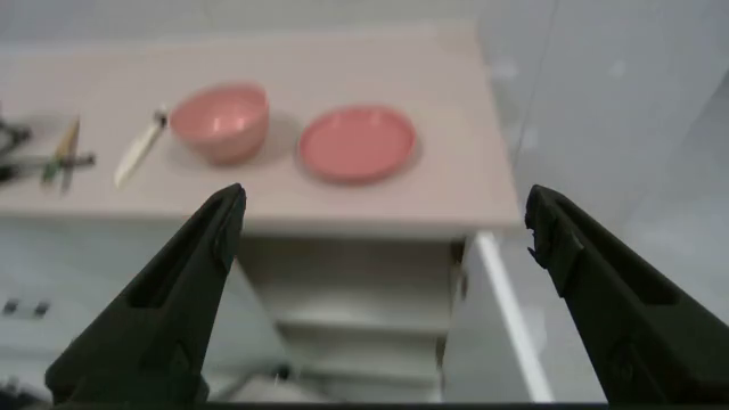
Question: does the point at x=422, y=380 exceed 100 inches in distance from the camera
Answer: No

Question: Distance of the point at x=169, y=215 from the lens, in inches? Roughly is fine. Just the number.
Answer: 19

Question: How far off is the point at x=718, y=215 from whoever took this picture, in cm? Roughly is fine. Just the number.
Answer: 121

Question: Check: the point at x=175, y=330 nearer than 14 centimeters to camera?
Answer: Yes

